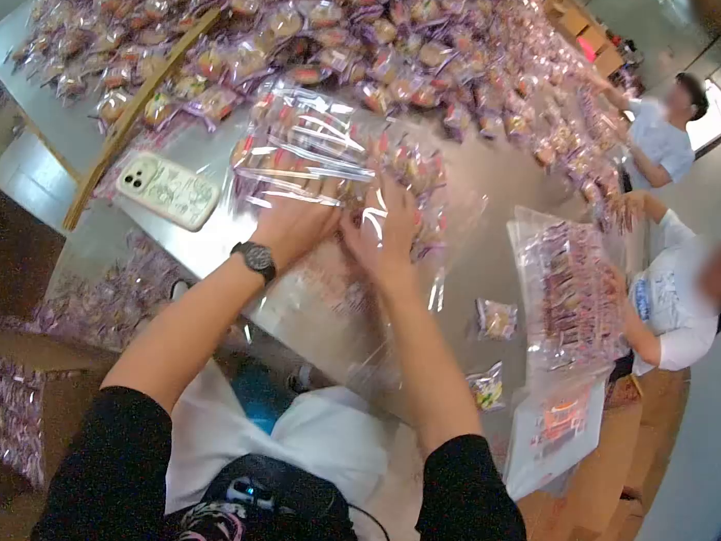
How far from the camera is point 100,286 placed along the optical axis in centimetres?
80.4

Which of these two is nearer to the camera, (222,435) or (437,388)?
(437,388)

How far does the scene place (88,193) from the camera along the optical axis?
35.2 cm

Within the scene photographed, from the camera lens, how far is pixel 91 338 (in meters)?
0.760

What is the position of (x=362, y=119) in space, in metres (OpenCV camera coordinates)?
(0.008, -0.267, 0.521)

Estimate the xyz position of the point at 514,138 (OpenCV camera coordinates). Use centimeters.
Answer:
(40.4, -32.8, 69.4)

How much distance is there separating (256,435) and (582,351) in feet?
2.251

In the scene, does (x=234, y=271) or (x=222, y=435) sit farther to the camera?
(x=222, y=435)

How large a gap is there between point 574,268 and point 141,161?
2.838 feet

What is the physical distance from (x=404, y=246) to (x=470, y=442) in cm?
25.9

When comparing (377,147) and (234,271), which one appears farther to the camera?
(377,147)

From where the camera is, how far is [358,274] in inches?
19.09

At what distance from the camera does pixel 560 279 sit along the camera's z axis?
61.4 cm

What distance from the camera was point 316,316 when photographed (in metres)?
0.444

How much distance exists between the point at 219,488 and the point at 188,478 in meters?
0.051

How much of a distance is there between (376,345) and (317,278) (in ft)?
0.439

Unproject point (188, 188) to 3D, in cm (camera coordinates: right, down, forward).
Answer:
(-25.1, -12.0, 40.6)

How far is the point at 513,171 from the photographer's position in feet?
2.248

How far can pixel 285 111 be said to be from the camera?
41.3cm

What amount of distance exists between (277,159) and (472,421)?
0.404 meters

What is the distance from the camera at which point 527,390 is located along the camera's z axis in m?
0.550
